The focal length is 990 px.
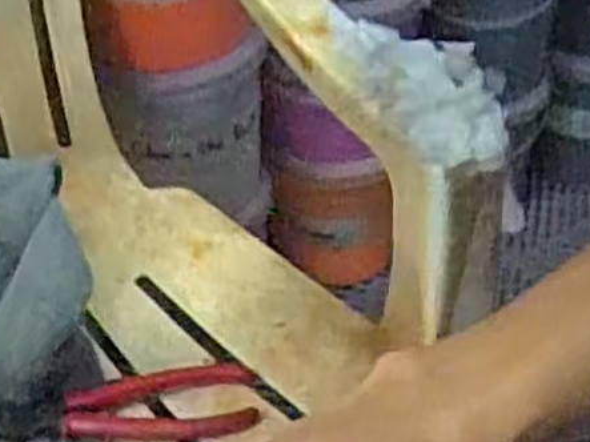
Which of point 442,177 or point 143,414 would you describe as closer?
point 442,177

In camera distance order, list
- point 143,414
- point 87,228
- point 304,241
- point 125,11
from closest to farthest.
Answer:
point 143,414 → point 87,228 → point 125,11 → point 304,241

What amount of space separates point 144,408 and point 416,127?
22.4 centimetres

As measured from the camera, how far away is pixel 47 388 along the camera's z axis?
0.553 meters

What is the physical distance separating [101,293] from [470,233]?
0.833ft

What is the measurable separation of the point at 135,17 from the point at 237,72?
0.089 metres

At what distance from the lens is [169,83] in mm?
746

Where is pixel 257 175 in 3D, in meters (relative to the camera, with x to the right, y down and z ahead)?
(-0.033, -0.041, 0.873)

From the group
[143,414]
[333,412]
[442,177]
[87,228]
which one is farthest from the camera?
[87,228]

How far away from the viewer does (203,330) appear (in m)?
0.615

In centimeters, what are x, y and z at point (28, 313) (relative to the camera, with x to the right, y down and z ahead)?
(-14.6, 5.1, 53.5)

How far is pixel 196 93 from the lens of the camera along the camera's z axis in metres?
0.761

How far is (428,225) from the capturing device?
0.508m

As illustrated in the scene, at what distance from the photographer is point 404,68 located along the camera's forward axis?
499mm

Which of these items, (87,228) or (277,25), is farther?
(87,228)

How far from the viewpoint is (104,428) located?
55.0 centimetres

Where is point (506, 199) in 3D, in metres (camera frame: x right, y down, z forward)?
(0.105, -0.011, 0.505)

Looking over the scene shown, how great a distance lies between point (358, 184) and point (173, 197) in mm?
287

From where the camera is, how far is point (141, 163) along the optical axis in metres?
0.803

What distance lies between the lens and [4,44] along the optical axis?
63.6 centimetres

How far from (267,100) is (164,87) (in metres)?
0.093

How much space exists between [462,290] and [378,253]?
47.6cm

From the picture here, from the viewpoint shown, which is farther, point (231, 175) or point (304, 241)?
point (304, 241)
